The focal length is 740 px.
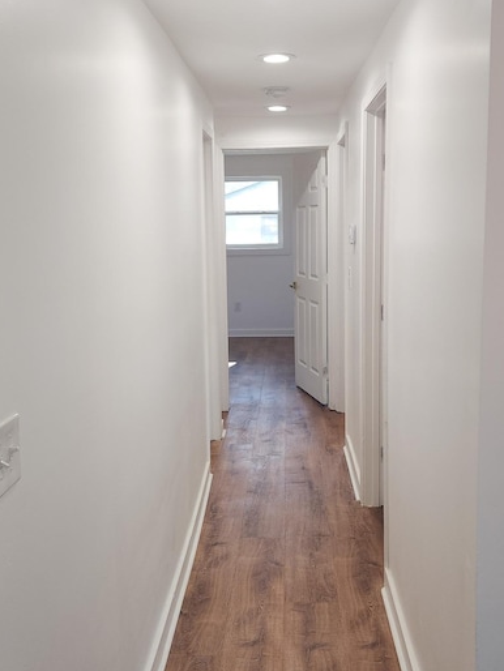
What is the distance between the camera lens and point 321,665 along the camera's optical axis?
8.47 feet

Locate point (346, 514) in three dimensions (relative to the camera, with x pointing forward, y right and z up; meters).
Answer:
(3.87, 0.49, -0.93)

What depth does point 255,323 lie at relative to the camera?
918cm

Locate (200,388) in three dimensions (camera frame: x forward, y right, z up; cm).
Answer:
(407, -28, -29)

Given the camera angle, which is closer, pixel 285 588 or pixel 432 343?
pixel 432 343

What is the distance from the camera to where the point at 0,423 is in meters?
1.22

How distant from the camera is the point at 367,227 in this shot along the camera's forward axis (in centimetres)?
371

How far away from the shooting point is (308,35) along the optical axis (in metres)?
2.97

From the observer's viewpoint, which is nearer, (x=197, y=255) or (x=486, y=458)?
(x=486, y=458)

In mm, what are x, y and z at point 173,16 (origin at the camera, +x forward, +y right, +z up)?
(2649, -285, 1152)

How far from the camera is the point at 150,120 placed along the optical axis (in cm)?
256

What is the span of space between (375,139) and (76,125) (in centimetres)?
212

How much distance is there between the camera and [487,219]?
4.88 feet

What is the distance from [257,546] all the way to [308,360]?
301 cm

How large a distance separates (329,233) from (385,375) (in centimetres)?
277

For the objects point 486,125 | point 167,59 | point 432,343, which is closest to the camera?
point 486,125

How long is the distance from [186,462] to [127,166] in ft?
5.23

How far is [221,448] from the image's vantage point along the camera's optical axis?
501cm

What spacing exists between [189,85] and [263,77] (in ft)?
1.54

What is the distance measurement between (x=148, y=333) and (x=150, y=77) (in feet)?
2.93

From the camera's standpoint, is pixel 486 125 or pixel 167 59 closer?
pixel 486 125

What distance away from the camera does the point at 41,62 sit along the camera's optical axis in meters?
1.41

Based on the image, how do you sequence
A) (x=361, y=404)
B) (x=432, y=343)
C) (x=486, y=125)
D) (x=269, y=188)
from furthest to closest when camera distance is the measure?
(x=269, y=188) > (x=361, y=404) > (x=432, y=343) > (x=486, y=125)
